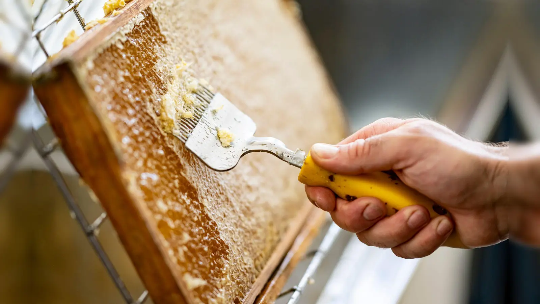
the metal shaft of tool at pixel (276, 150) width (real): 11 mm
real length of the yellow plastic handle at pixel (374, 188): 118 mm
